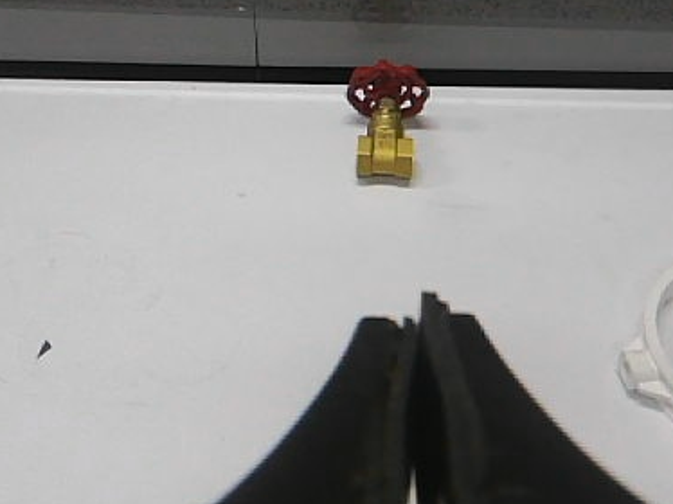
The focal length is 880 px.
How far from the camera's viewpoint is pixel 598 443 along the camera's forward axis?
401 millimetres

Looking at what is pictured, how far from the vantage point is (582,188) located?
52.8cm

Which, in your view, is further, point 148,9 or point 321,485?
point 148,9

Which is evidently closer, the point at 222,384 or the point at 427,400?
the point at 427,400

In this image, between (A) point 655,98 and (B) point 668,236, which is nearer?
(B) point 668,236

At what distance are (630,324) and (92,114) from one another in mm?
359

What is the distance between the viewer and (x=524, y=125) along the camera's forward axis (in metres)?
0.574

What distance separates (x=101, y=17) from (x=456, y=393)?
0.545 metres

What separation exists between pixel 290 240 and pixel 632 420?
20.4 centimetres

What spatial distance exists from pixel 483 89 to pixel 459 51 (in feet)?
0.103

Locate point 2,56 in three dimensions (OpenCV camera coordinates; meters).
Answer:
(-0.225, -0.133, 0.613)

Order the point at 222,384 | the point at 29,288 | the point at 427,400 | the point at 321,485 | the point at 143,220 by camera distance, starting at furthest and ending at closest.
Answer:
1. the point at 143,220
2. the point at 29,288
3. the point at 222,384
4. the point at 427,400
5. the point at 321,485

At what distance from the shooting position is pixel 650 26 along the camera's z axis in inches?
22.74

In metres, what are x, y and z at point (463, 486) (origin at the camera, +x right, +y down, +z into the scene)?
(0.011, 0.021, 0.081)

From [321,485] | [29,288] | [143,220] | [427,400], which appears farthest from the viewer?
[143,220]

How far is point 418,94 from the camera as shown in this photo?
1.837 feet

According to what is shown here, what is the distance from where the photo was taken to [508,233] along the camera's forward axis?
0.501m

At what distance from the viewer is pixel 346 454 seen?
86 mm

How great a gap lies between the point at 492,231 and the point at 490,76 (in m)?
0.156

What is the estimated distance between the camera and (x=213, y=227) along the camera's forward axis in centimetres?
50.7

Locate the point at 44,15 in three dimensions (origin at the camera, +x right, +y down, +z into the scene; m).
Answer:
(-0.191, -0.155, 0.588)

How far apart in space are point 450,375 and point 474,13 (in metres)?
0.491

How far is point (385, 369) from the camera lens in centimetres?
10.8
